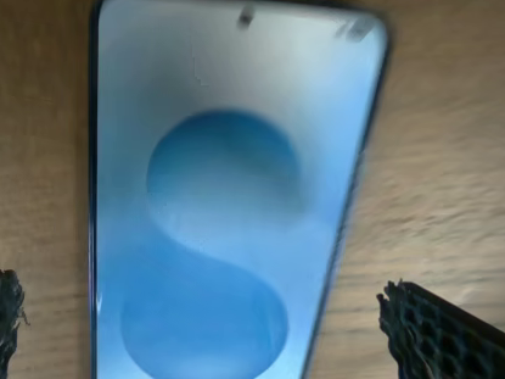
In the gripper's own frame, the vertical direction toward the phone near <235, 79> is up.
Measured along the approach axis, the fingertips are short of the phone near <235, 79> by 3 cm.
